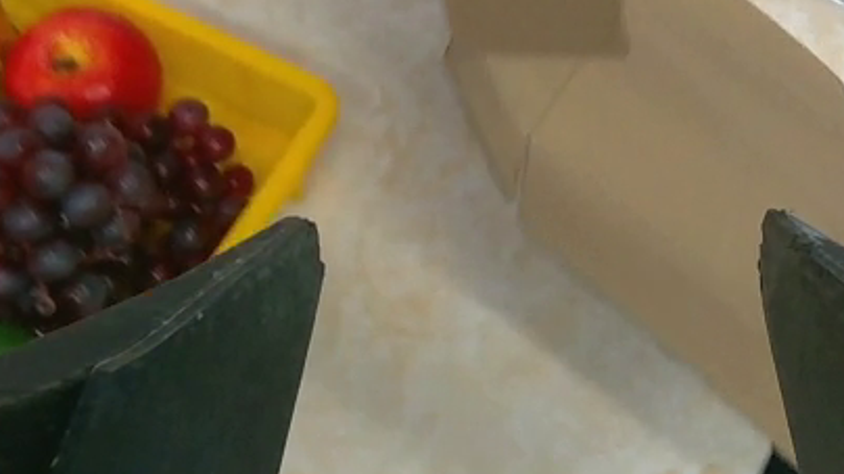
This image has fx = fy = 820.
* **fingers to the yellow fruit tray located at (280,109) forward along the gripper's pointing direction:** 22.0 centimeters.
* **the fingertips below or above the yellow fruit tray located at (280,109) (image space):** Below.
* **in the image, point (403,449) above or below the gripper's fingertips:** Below.
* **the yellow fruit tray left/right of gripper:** Left.
